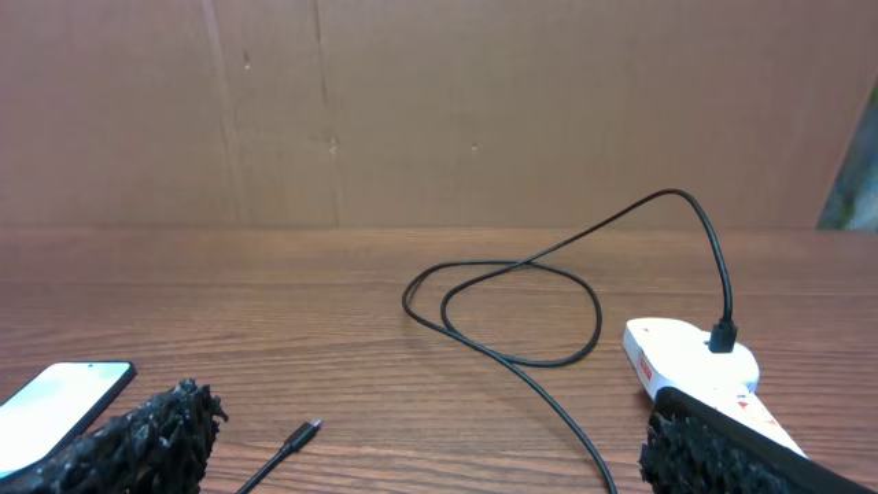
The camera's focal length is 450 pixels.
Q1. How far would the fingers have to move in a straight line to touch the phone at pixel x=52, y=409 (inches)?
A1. 14.9in from the fingertips.

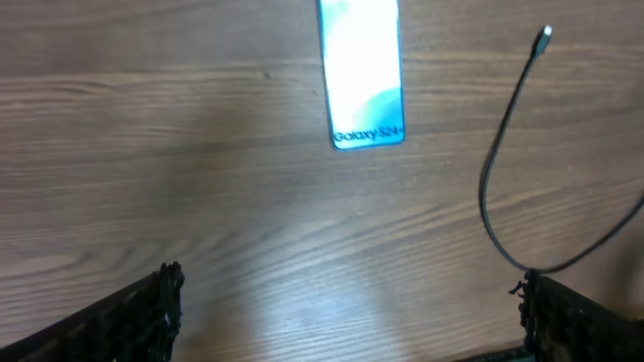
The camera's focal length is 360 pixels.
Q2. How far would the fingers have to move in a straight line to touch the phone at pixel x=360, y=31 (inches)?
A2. 11.5in from the fingertips.

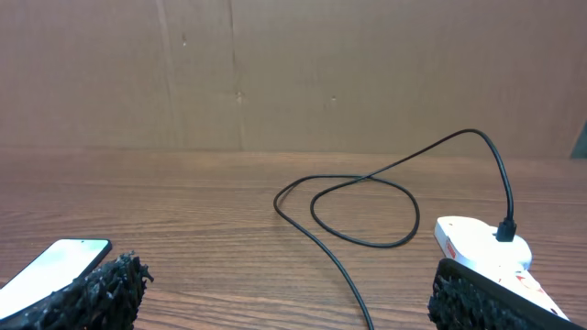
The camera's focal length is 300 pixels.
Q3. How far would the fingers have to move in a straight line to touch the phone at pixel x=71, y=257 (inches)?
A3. 14.7in from the fingertips.

